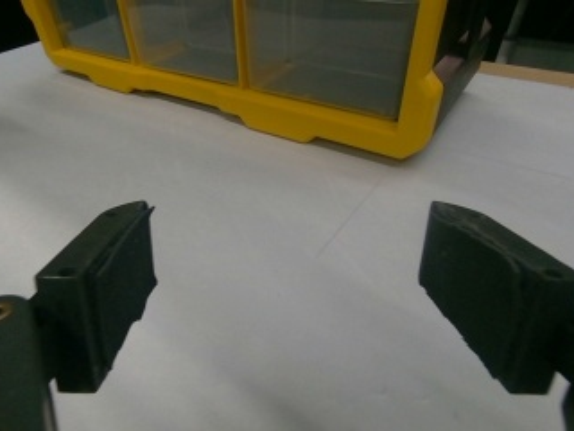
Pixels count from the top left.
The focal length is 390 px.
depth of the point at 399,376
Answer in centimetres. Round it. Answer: The camera is 14 centimetres from the point at 399,376.
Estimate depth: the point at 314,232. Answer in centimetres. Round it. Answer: 21 centimetres, roughly.
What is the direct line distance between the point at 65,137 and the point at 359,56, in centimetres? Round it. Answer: Around 23 centimetres.
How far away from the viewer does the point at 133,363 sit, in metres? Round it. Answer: 0.15 metres or so.
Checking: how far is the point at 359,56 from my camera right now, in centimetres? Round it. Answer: I'd estimate 23 centimetres.
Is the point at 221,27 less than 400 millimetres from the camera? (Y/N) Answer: Y
